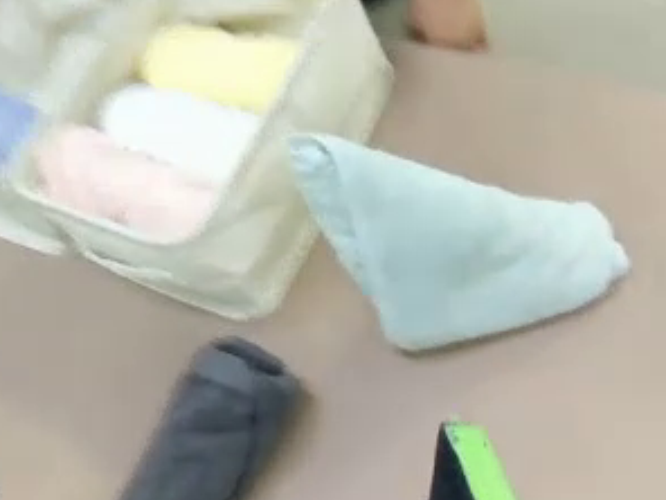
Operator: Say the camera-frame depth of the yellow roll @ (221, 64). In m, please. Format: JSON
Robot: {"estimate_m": 0.715}
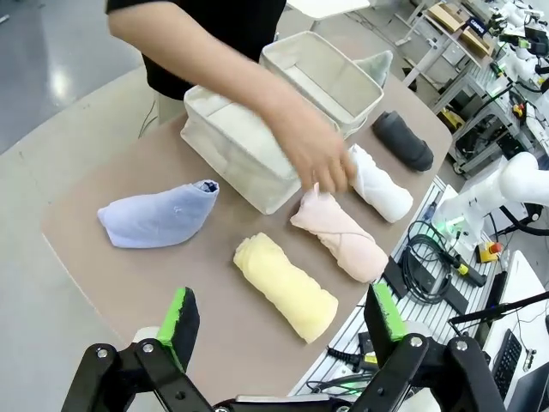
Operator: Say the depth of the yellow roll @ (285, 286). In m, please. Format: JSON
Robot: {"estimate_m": 0.534}
